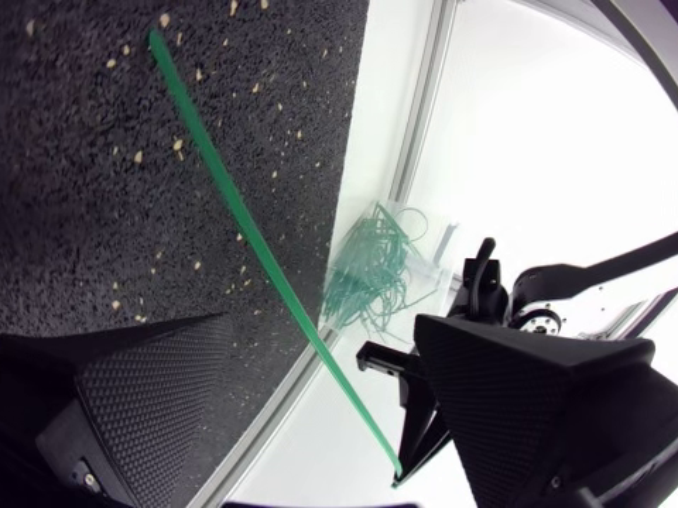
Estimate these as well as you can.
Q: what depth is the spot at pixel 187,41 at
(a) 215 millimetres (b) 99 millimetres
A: (b)
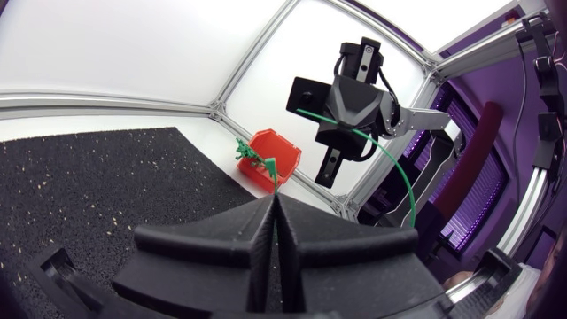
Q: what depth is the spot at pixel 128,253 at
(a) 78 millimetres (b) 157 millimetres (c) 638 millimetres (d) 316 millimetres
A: (b)
